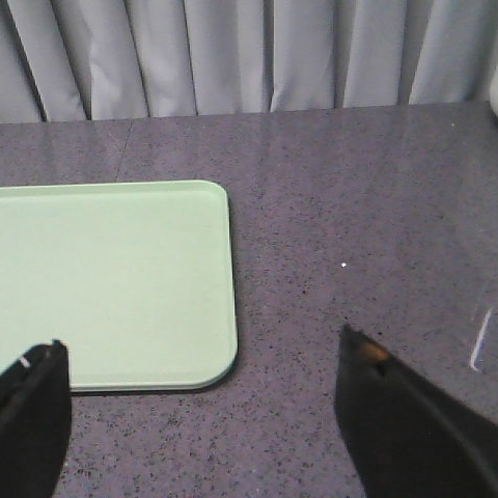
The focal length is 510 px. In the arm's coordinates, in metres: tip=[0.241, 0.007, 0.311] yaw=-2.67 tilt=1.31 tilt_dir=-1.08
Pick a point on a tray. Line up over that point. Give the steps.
Tray: pixel (115, 270)
Where the gripper would land: below the picture
Gap right in the picture ≈ -0.089 m
Gap up in the picture ≈ 0.275 m
Picture right, in the arm's axes = (cos(yaw), sin(yaw)) = (cos(-2.67), sin(-2.67)) = (-0.891, -0.454)
Picture up, in the arm's axes = (-sin(yaw), cos(yaw)) = (0.454, -0.891)
Move = gap right × picture right + gap up × picture up = -0.089 × (-0.891, -0.454) + 0.275 × (0.454, -0.891) = (0.204, -0.205) m
Target = tip + move = (0.241, 0.007) + (0.204, -0.205) = (0.445, -0.198) m
Length of the move = √(0.204² + (-0.205)²) = 0.289 m
Already lined up (within 0.02 m)? 0.289 ≥ 0.02, so no
